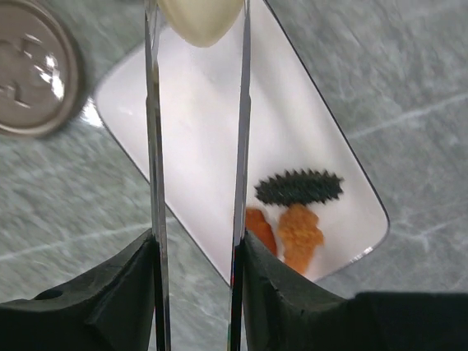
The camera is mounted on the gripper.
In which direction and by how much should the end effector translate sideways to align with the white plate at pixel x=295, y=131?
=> Maybe 7.6 centimeters to the right.
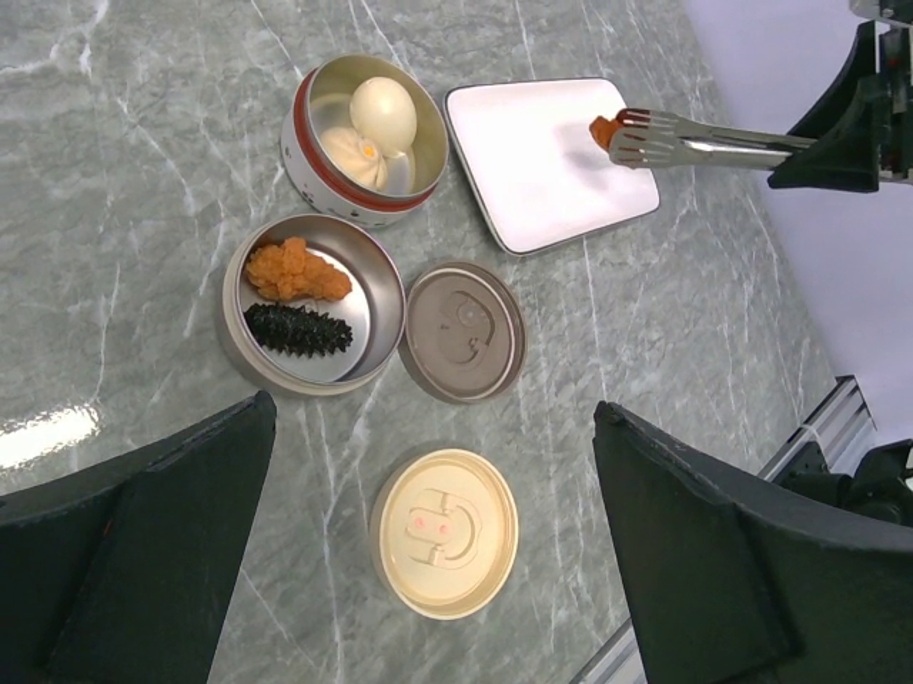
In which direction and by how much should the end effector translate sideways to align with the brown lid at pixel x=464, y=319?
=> Maybe 1.1 centimeters to the right.
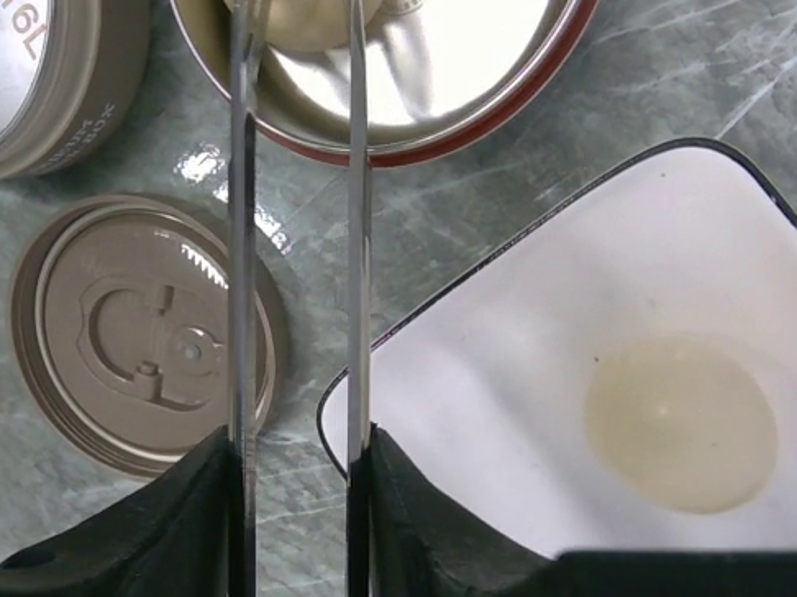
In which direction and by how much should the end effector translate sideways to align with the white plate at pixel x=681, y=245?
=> Maybe 10.9 centimeters to the right.
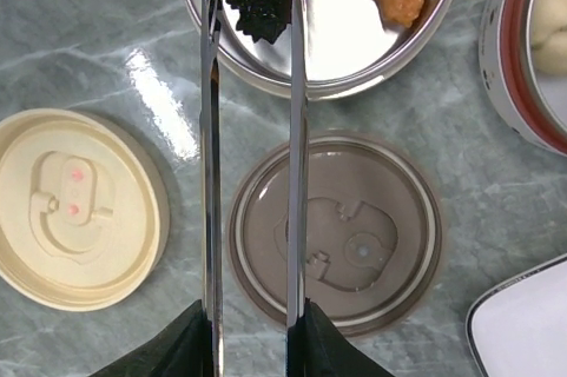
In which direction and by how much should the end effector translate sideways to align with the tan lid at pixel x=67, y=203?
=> Maybe 11.6 centimeters to the left.
